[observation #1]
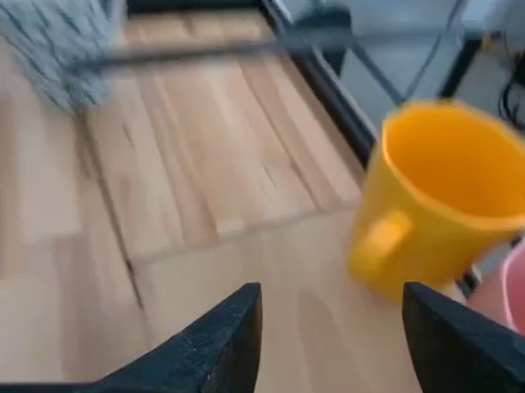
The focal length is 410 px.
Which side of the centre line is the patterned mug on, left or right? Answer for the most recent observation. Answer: Left.
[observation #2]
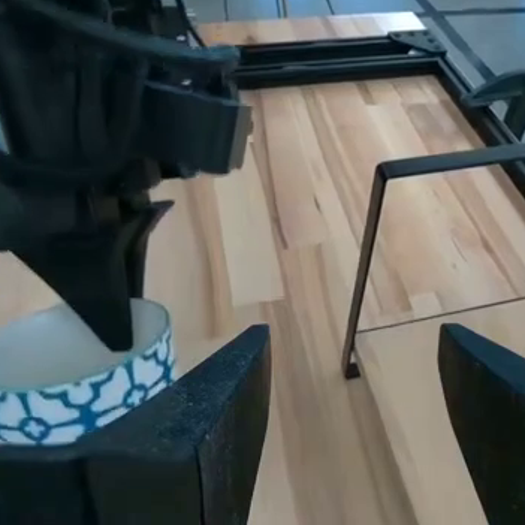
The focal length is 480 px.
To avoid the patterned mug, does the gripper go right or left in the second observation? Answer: Right.
